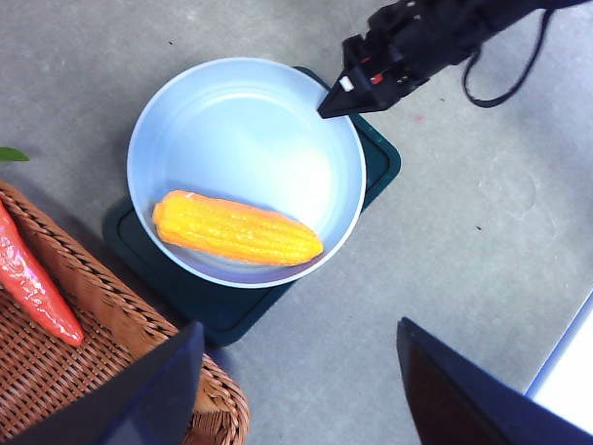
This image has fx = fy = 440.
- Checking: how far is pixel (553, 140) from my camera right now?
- about 506 mm
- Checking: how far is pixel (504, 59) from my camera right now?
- about 531 mm
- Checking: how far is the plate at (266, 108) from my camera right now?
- about 441 mm
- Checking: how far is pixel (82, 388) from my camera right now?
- about 359 mm
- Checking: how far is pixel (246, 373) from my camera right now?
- about 390 mm
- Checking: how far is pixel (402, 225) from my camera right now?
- about 451 mm
